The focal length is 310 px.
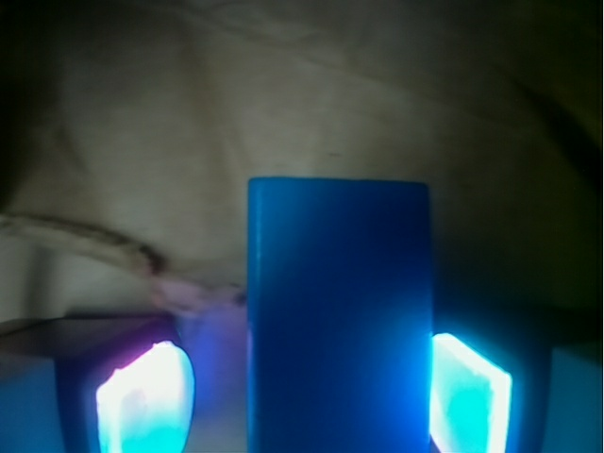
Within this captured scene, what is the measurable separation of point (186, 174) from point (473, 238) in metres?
0.060

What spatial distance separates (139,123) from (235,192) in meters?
0.024

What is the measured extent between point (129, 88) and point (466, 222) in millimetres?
74

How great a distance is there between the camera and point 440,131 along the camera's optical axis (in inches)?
2.54

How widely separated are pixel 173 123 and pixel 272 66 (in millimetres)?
24

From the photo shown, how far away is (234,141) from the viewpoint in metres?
0.063

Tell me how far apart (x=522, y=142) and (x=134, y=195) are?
0.265 feet

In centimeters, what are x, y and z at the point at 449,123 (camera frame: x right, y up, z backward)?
(3.4, 2.3, -6.4)

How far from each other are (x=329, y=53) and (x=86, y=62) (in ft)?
0.166

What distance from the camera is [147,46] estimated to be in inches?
2.46

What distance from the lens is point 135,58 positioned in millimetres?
62

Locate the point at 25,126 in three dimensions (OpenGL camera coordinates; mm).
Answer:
(-49, 20, -54)

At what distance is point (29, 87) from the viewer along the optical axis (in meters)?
0.056

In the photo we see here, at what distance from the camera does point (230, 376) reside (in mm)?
60

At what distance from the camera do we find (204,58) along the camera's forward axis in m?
0.064

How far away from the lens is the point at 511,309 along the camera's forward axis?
61 millimetres

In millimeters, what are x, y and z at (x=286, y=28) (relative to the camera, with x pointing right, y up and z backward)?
(0, 43, -64)

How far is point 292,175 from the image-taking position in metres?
0.064
